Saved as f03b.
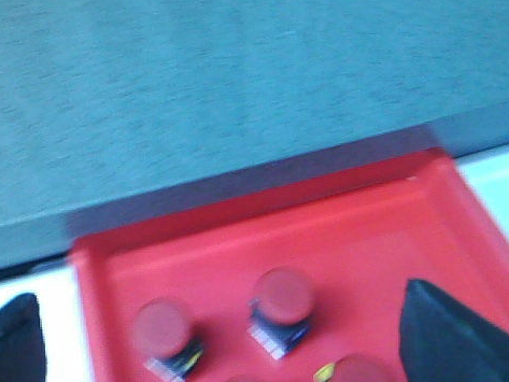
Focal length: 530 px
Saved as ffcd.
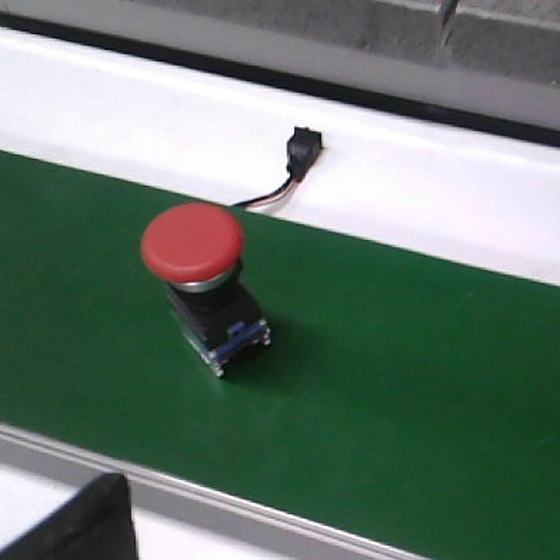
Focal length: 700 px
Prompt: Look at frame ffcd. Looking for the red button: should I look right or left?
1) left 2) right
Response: 1) left

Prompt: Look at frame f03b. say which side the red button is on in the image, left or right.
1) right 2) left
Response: 2) left

